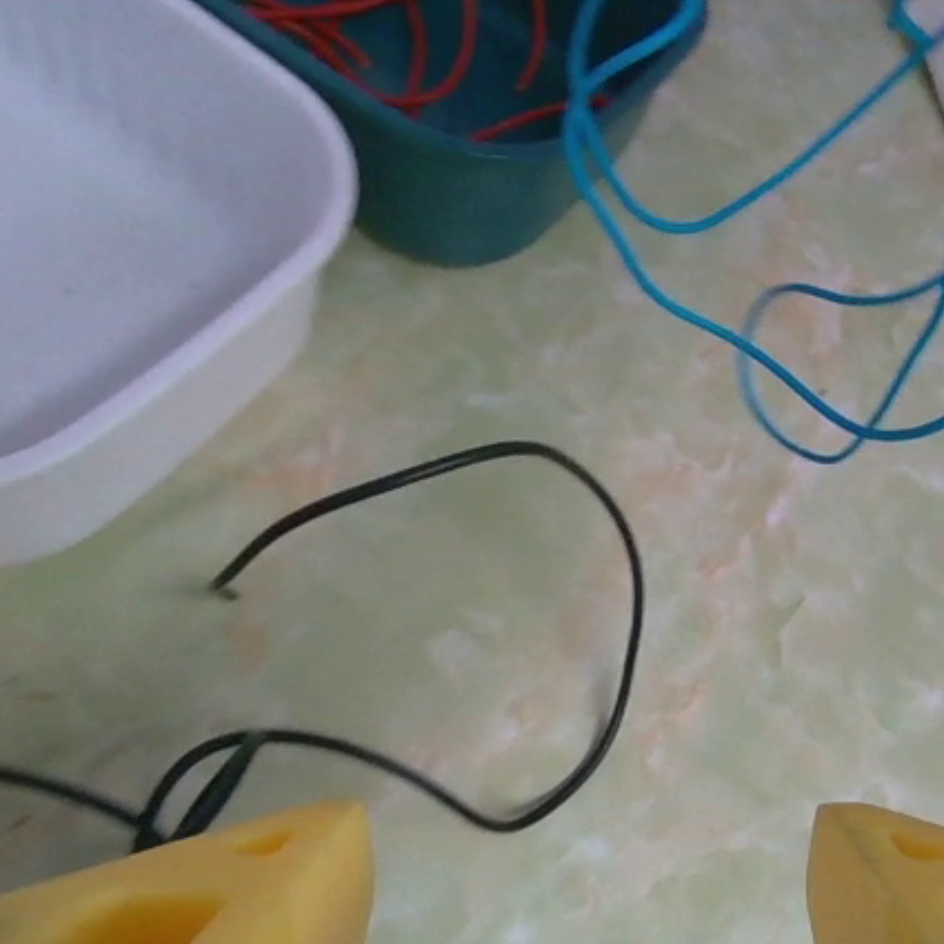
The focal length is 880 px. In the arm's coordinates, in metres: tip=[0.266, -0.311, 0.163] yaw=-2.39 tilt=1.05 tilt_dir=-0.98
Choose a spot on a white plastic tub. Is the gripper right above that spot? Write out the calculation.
White plastic tub: at (114, 196)
Spot straight below the gripper: (432, 916)
Error right in the image ≈ -0.127 m
Error up in the image ≈ 0.208 m
Image right, in the arm's axes = (cos(yaw), sin(yaw)) = (cos(-2.39), sin(-2.39)) = (-0.731, -0.683)
Image up, in the arm's axes = (-sin(yaw), cos(yaw)) = (0.683, -0.731)
Move = error right × image right + error up × image up = -0.127 × (-0.731, -0.683) + 0.208 × (0.683, -0.731) = (0.235, -0.065) m
New position = tip + move = (0.266, -0.311) + (0.235, -0.065) = (0.501, -0.376) m
Distance to move = √(0.235² + (-0.065)²) = 0.244 m
Lined up (within 0.02 m)? 0.244 ≥ 0.02, so no
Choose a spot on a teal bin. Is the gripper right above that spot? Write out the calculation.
Teal bin: at (449, 198)
Spot straight below the gripper: (432, 916)
Error right in the image ≈ -0.022 m
Error up in the image ≈ 0.198 m
Image right, in the arm's axes = (cos(yaw), sin(yaw)) = (cos(-2.39), sin(-2.39)) = (-0.731, -0.683)
Image up, in the arm's axes = (-sin(yaw), cos(yaw)) = (0.683, -0.731)
Move = error right × image right + error up × image up = -0.022 × (-0.731, -0.683) + 0.198 × (0.683, -0.731) = (0.151, -0.130) m
New position = tip + move = (0.266, -0.311) + (0.151, -0.130) = (0.417, -0.441) m
Distance to move = √(0.151² + (-0.130)²) = 0.199 m
Lined up (within 0.02 m)? 0.199 ≥ 0.02, so no
